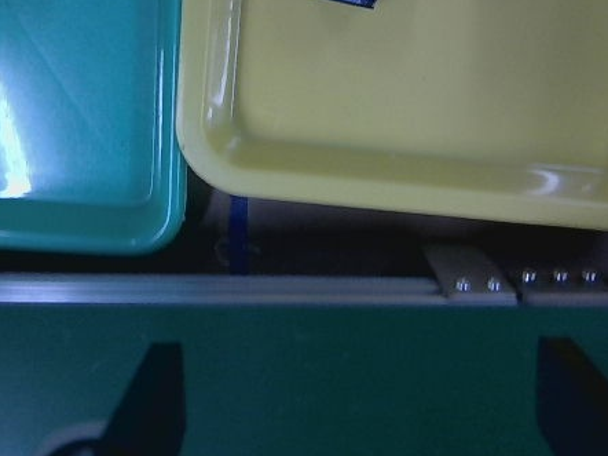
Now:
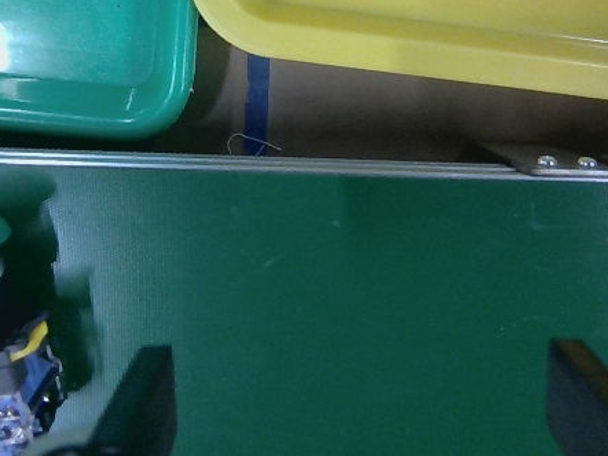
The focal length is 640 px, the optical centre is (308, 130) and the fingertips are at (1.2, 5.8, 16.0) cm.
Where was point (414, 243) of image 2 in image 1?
[360, 355]
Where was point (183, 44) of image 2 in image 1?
[177, 181]
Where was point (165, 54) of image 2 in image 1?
[162, 185]
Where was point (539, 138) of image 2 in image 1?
[468, 235]
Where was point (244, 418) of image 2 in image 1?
out of view
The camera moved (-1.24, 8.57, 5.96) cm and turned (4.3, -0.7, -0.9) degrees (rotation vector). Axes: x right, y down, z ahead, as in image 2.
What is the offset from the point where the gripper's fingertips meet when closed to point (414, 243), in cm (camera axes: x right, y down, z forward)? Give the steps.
Same point in image 1: (360, 355)
Lens distortion: small
With the camera's turn undone = (360, 355) rotated by (-4.3, 0.7, 0.9) degrees = (366, 412)
Parallax in y = 412 - 243 = 169 px
Pixels from centre = 412 - 130 = 282 px
Depth = (focal length * move down - pixels from centre * move ahead) / parallax = (640 * 8.57 - 282 * 5.96) / 169 = (5484.8 - 1680.72) / 169 = 3804.08 / 169 = 22.5 cm
Right of the camera = (x - centre x) * depth / focal length = (414 - 308) * 22.5 / 640 = 3.7 cm
Down from the camera = (y - centre y) * depth / focal length = (243 - 130) * 22.5 / 640 = 4.0 cm
Offset = (right, down, depth) - fingertips = (3.7, 4.0, 22.5) - (1.2, 5.8, 16.0) = (2.5, -1.8, 6.5) cm
Between the fingers? no
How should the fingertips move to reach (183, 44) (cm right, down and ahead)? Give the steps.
Same point in image 1: (177, 181)
Lens distortion: small
With the camera's turn undone = (177, 181) rotated by (-4.3, 0.7, 0.9) degrees = (183, 228)
Parallax in y = 228 - 44 = 184 px
Pixels from centre = 228 - 130 = 98 px
Depth = (focal length * move down - pixels from centre * move ahead) / parallax = (640 * 8.57 - 98 * 5.96) / 184 = (5484.8 - 584.08) / 184 = 4900.72 / 184 = 26.6 cm
Right of the camera = (x - centre x) * depth / focal length = (183 - 308) * 26.6 / 640 = -5.2 cm
Down from the camera = (y - centre y) * depth / focal length = (44 - 130) * 26.6 / 640 = -3.6 cm
Offset = (right, down, depth) - fingertips = (-5.2, -3.6, 26.6) - (1.2, 5.8, 16.0) = (-6.4, -9.4, 10.6) cm
Between the fingers? no
